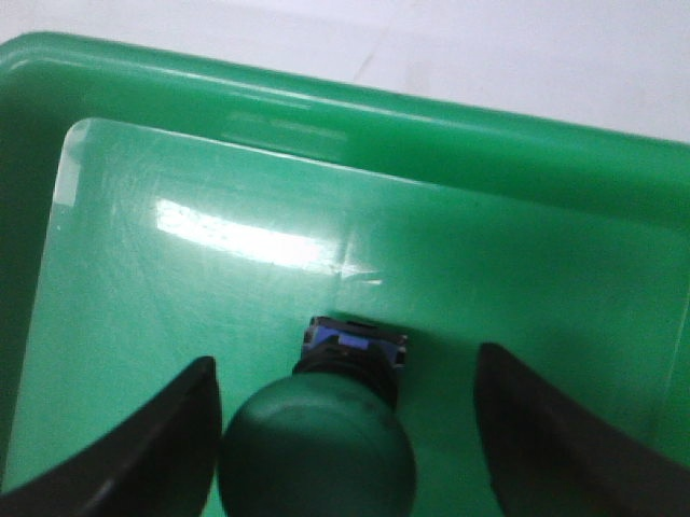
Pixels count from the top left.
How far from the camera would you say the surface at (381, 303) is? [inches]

~7 inches

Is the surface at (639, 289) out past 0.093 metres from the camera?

yes

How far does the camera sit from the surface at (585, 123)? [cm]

~16 centimetres

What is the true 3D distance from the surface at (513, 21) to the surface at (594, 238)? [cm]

~7 centimetres

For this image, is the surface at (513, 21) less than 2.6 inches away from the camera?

no

